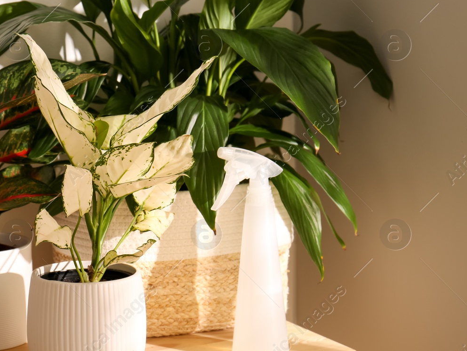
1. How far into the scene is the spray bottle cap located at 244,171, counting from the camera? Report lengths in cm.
about 100.1 centimetres
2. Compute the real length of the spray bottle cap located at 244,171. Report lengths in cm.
about 7.7 centimetres
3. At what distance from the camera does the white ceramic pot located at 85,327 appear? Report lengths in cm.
about 94.0 centimetres
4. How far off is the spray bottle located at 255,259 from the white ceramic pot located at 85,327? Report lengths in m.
about 0.208 metres
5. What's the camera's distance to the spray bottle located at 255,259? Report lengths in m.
about 1.028 metres
